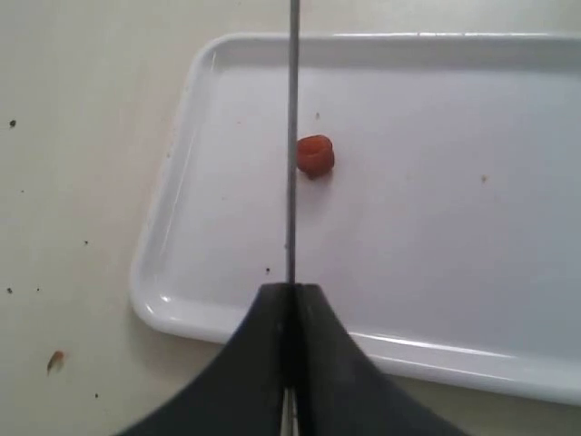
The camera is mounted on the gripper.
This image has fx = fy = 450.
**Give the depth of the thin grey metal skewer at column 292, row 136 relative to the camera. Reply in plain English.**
From where the picture was taken, the thin grey metal skewer at column 292, row 136 is about 10.6 inches away.

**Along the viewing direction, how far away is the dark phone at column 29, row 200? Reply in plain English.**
I'd need a view that shows the dark phone, and this one doesn't.

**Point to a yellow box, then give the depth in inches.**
I'd need a view that shows the yellow box, and this one doesn't.

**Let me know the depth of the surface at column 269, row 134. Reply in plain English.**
Along the camera's viewing axis, the surface at column 269, row 134 is 10.9 inches out.

